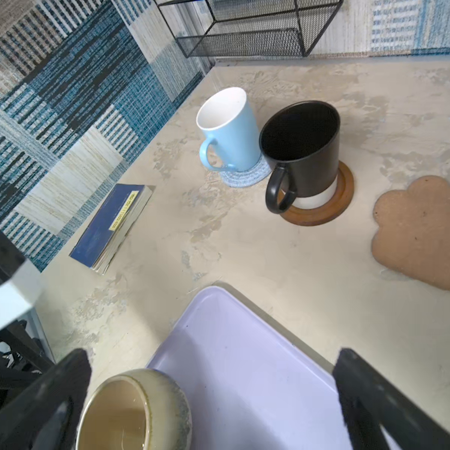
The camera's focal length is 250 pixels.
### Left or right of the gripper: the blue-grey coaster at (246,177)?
right

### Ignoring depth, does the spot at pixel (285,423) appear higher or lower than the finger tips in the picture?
lower

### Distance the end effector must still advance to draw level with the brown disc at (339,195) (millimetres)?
251

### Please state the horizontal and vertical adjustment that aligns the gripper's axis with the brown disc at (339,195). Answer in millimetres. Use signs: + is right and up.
[172, -34]

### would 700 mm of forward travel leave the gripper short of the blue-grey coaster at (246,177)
no

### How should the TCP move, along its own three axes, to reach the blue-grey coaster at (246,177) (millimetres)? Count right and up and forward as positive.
[63, -44, 352]

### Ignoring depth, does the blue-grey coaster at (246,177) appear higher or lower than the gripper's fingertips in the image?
higher

